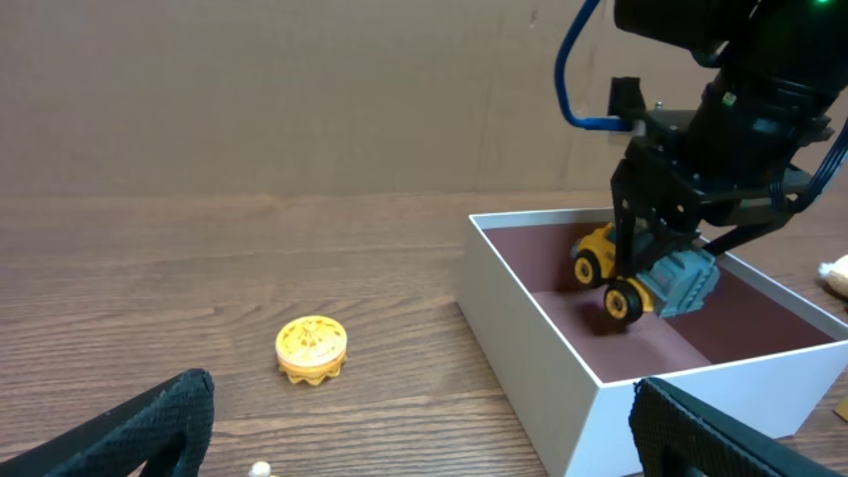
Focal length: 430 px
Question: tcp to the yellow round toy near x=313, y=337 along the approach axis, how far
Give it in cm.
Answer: ~18.3 centimeters.

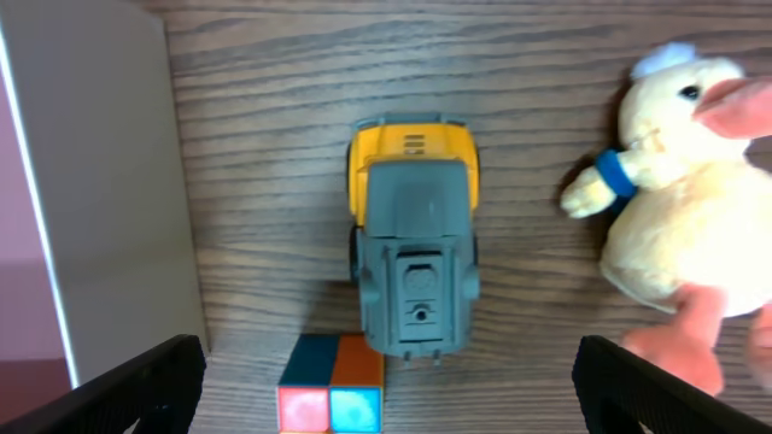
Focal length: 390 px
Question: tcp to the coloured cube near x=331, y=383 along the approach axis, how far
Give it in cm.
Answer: ~6.3 centimeters.

